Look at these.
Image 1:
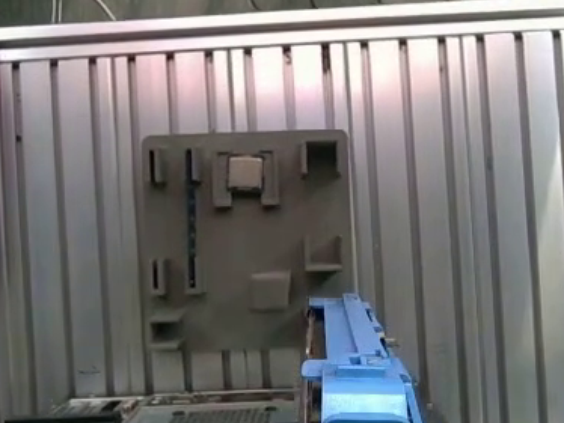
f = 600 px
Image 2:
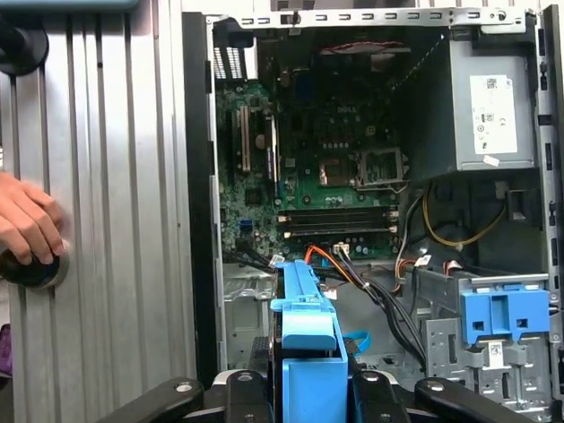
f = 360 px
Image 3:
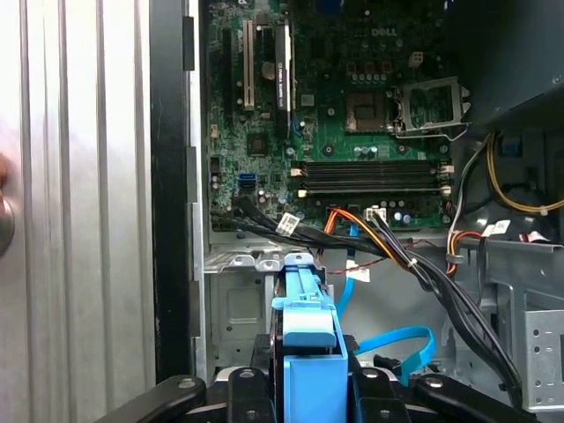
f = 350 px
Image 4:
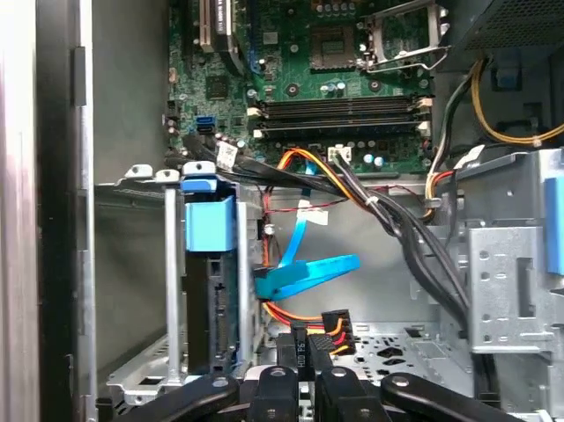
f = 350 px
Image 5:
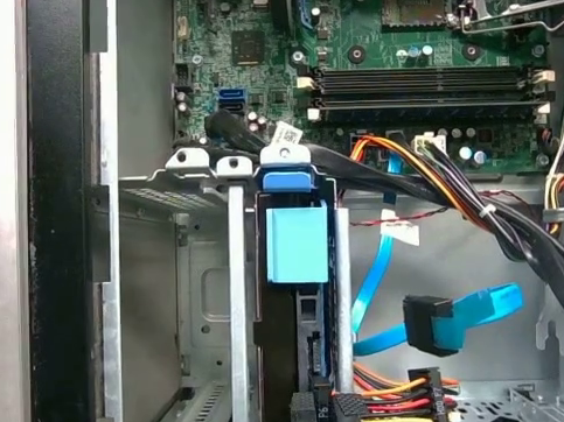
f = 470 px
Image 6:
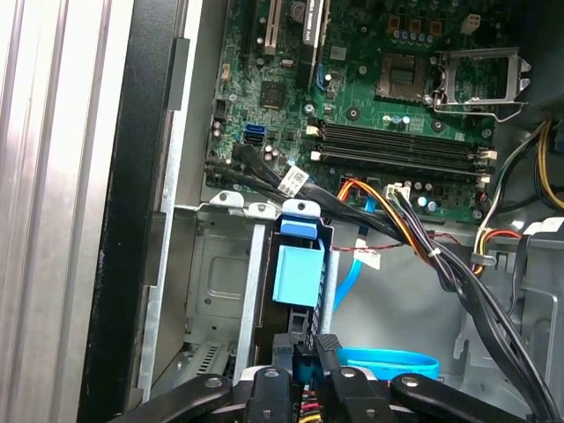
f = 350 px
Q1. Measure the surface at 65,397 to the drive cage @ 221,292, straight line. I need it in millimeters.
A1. 173 millimeters.

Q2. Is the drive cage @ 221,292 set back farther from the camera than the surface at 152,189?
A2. Yes.

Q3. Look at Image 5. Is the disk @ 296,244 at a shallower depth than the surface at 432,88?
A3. Yes.

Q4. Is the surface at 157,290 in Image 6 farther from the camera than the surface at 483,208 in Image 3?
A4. No.

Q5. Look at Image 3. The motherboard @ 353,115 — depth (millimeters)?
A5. 353 millimeters.

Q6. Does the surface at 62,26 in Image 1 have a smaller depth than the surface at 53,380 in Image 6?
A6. No.

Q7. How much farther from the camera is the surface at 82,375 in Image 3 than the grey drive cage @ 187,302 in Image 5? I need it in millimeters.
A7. 47 millimeters.

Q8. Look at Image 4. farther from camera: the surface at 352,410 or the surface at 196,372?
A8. The surface at 196,372.

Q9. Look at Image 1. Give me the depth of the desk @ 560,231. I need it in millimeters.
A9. 598 millimeters.

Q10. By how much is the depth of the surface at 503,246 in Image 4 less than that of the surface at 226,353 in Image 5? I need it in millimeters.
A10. 144 millimeters.

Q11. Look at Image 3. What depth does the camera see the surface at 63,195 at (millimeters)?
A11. 365 millimeters.

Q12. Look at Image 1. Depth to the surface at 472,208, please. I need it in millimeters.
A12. 604 millimeters.

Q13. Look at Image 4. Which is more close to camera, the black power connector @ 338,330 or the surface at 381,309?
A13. The black power connector @ 338,330.

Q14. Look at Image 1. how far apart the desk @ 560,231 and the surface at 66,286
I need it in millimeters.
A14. 508 millimeters.

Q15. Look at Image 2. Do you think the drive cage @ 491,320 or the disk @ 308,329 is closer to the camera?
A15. The disk.

